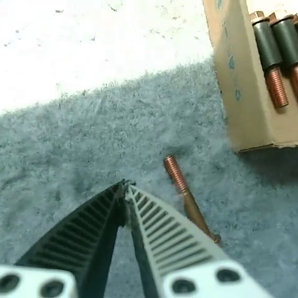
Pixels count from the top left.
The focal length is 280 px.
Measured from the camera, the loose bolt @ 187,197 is 0.203 m away.
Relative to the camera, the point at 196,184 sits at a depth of 0.213 m.
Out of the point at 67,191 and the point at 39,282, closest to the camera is the point at 39,282.
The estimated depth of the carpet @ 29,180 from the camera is 0.193 m.
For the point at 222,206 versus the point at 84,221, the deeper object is the point at 222,206.
